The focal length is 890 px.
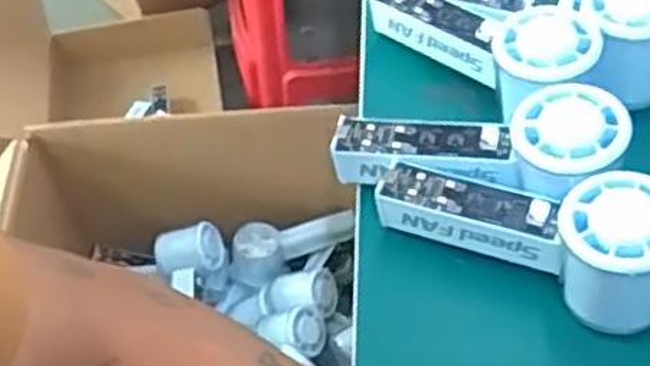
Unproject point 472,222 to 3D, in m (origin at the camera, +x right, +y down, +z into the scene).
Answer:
(0.072, 0.019, 0.426)

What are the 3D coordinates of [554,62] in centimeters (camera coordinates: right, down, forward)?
(11.8, -6.2, 44.9)

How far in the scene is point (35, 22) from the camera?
1512 mm

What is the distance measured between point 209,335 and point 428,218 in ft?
0.413

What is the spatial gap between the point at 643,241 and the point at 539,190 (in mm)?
69

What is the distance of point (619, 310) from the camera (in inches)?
15.84

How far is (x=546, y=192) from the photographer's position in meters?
0.426

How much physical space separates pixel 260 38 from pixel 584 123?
3.540ft

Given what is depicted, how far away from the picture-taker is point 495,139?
0.450 metres

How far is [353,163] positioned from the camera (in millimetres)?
473

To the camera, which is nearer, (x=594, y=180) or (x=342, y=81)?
(x=594, y=180)

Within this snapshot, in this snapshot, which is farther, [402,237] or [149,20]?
[149,20]

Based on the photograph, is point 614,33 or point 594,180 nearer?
point 594,180

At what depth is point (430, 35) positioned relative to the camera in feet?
1.710

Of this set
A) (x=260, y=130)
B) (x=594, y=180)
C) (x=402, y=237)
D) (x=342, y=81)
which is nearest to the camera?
(x=594, y=180)

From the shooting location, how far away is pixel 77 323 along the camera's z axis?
36.9 centimetres

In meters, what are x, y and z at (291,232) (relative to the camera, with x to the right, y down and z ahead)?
(-0.037, 0.060, 1.065)

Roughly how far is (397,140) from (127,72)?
4.292 ft

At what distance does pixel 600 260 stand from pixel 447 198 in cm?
9.0

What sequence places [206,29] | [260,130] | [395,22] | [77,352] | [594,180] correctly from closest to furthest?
[77,352] → [594,180] → [395,22] → [260,130] → [206,29]

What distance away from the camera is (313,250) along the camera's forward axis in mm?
1068

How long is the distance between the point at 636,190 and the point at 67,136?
2.386 ft

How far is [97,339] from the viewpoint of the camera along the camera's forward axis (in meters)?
0.370
